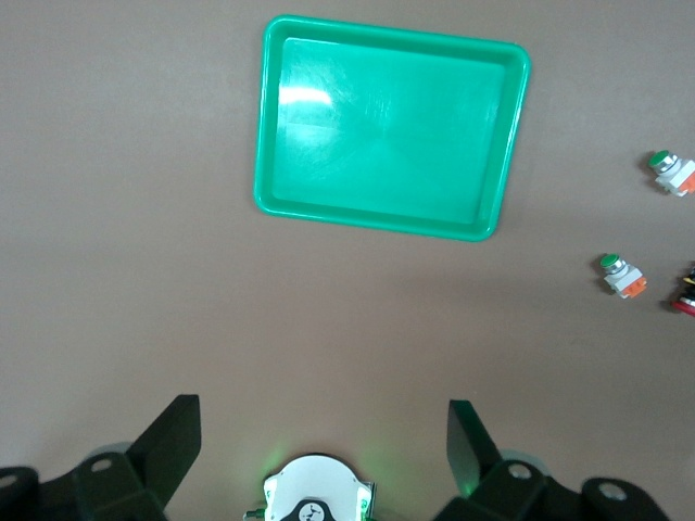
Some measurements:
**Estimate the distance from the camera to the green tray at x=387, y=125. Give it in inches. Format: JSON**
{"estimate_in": 22.4}

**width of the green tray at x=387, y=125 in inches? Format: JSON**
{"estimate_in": 13.1}

